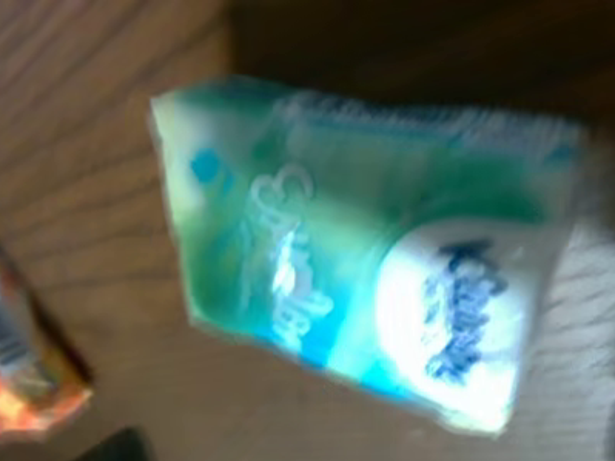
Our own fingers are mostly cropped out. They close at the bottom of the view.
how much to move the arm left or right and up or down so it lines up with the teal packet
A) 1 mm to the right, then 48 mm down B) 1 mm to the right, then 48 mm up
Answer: B
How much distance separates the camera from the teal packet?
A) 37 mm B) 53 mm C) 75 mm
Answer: C
